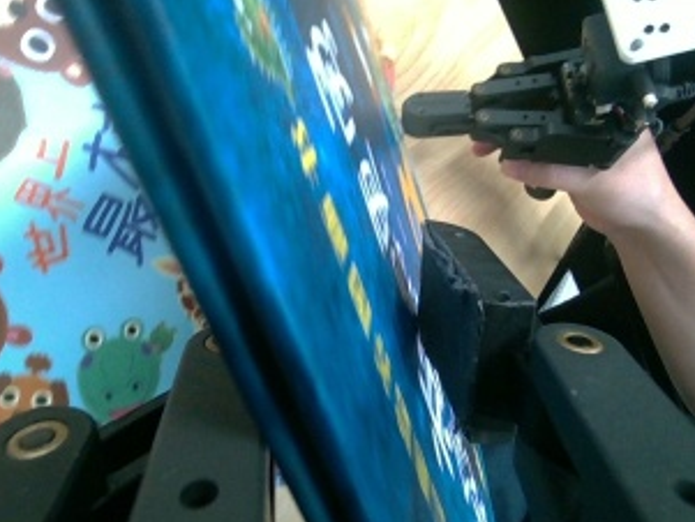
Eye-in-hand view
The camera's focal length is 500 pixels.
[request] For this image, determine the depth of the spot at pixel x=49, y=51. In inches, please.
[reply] The depth is 7.3 inches.
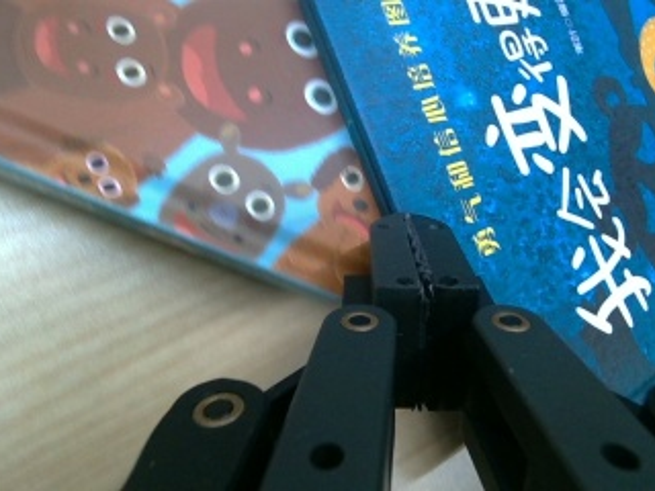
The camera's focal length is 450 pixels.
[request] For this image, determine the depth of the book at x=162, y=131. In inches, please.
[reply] The depth is 3.8 inches.
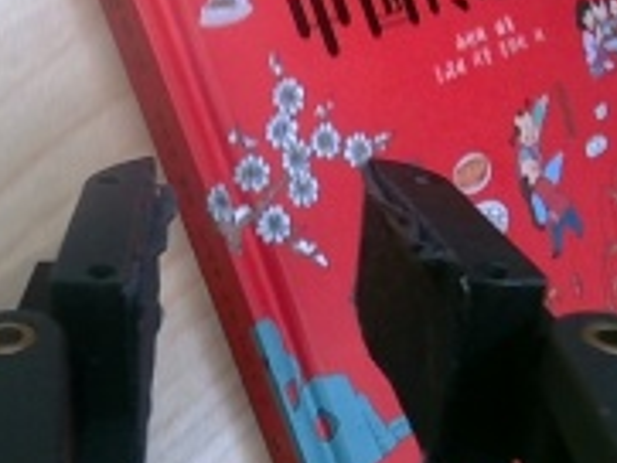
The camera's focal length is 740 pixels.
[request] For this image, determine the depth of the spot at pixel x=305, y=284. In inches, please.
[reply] The depth is 5.1 inches.
